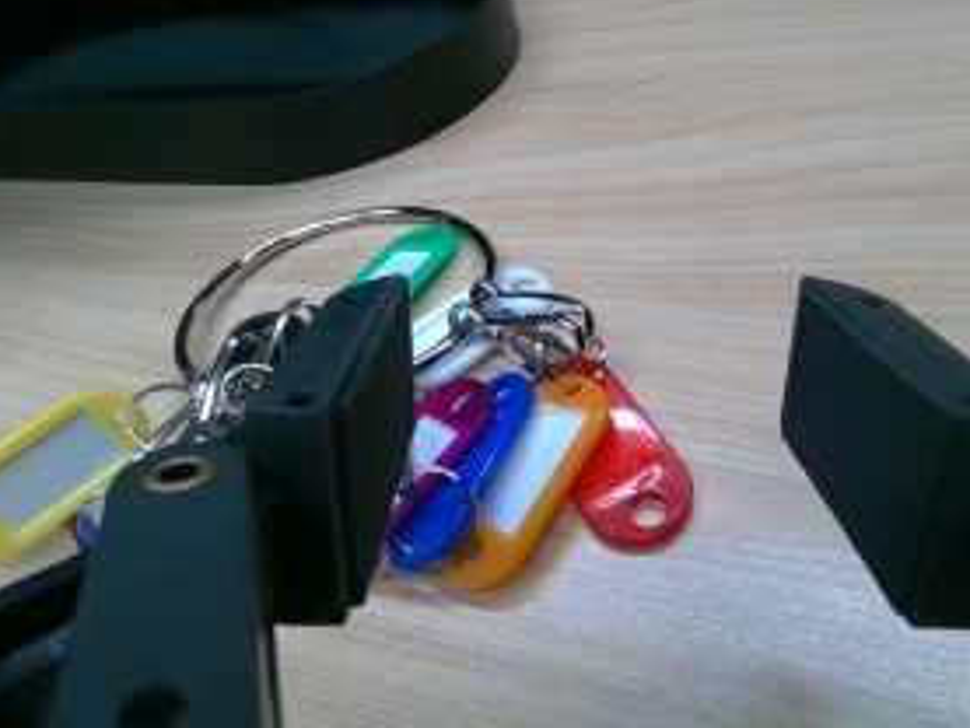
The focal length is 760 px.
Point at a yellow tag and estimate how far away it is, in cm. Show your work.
Pixel: (15, 491)
Endpoints: (9, 440), (64, 521)
Size in pixels = sqrt((64 - 9)^2 + (521 - 440)^2) = 98 px
Physical size ≈ 2.1 cm
Depth = focal length * physical size / size in pixels = 760 * 2.1 / 98 = 16.3 cm
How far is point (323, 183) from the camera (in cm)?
25.7
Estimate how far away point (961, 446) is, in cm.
7.0
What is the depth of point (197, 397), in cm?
17.3
